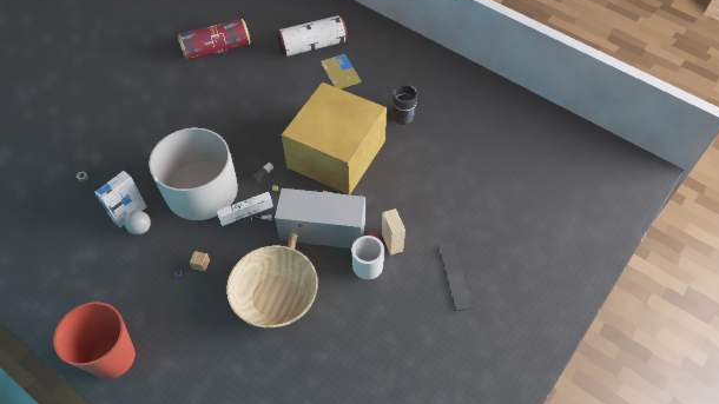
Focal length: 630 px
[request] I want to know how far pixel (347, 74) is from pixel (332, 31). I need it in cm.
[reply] 9 cm
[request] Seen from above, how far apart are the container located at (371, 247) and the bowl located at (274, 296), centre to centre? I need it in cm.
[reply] 16 cm
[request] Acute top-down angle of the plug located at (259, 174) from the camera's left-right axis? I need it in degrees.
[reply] 51 deg
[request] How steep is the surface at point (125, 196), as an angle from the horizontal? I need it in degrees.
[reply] 90 deg
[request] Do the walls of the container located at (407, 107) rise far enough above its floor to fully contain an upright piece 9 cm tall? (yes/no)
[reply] no
